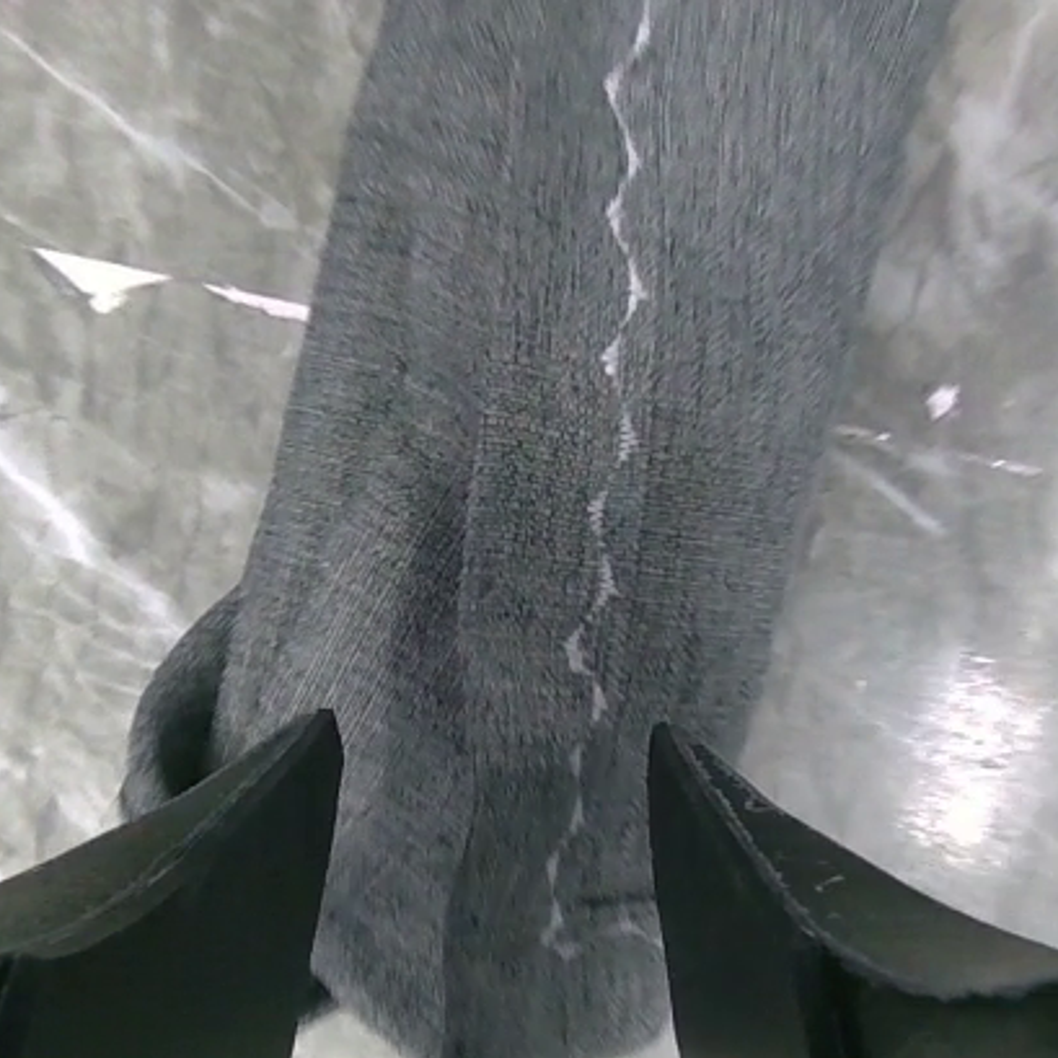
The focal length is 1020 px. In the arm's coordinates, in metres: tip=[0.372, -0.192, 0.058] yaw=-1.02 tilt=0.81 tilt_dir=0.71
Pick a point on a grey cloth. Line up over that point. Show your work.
Grey cloth: pixel (614, 205)
Spot straight below the gripper: (507, 733)
Error right in the image ≈ 0.015 m
Error up in the image ≈ 0.082 m
Image right, in the arm's axes = (cos(yaw), sin(yaw)) = (cos(-1.02), sin(-1.02)) = (0.523, -0.852)
Image up, in the arm's axes = (-sin(yaw), cos(yaw)) = (0.852, 0.523)
Move = error right × image right + error up × image up = 0.015 × (0.523, -0.852) + 0.082 × (0.852, 0.523) = (0.078, 0.030) m
New position = tip + move = (0.372, -0.192) + (0.078, 0.030) = (0.450, -0.162) m
Distance to move = √(0.078² + 0.030²) = 0.084 m
Lined up to begin with (within 0.02 m)? 0.084 ≥ 0.02, so no
